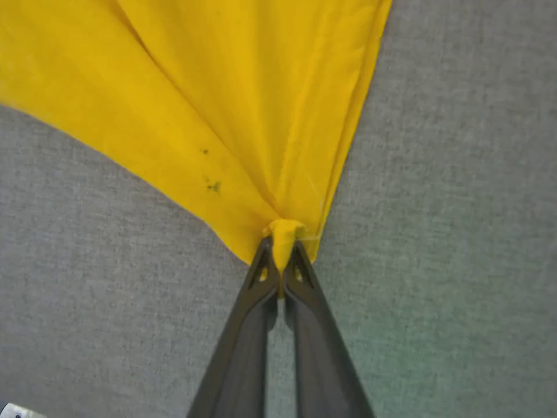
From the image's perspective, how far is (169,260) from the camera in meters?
0.101

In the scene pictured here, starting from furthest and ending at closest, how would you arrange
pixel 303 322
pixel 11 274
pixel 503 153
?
pixel 11 274 > pixel 503 153 > pixel 303 322

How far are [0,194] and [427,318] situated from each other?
161 millimetres

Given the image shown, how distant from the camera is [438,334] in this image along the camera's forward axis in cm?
9.4

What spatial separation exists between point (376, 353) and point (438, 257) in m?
0.039

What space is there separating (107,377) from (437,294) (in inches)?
4.87

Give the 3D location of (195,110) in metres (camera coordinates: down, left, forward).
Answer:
(-0.032, 0.027, 0.094)

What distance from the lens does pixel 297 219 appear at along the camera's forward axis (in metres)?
0.093

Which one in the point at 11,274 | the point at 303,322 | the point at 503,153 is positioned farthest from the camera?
the point at 11,274

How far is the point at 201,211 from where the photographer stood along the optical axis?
0.097 metres

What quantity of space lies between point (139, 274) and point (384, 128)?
98mm

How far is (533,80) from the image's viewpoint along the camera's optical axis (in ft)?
0.287

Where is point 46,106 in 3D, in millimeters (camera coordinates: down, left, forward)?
(-36, 81, 98)

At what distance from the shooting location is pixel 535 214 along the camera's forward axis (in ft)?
0.289

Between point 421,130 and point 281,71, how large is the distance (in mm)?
48

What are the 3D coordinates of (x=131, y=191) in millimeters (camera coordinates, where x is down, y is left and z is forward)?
(-6, 51, 101)

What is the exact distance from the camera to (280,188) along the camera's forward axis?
0.305 feet

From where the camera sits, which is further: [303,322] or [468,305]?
[468,305]

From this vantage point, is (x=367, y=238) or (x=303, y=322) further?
(x=367, y=238)

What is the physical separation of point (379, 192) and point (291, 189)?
29 millimetres

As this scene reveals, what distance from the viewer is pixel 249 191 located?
3.68 inches

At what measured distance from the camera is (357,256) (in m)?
0.095
